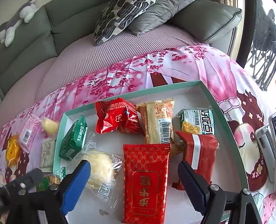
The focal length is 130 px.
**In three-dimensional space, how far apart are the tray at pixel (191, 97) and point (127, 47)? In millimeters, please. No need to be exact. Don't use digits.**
Two hundred ninety-four millimetres

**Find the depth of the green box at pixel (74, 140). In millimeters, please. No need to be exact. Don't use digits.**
One hundred sixty millimetres

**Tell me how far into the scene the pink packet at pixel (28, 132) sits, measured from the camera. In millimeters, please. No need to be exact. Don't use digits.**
Two hundred thirty-nine millimetres

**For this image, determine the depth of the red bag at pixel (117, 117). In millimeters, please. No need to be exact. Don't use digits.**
One hundred eighty-one millimetres

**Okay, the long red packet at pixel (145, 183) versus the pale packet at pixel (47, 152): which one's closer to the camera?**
The long red packet

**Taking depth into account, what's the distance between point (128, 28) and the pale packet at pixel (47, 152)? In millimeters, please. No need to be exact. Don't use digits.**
Five hundred thirty-eight millimetres

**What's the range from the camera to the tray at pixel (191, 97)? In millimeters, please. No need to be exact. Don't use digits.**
Two hundred twenty-nine millimetres

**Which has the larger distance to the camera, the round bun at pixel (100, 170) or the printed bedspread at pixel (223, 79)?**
The printed bedspread

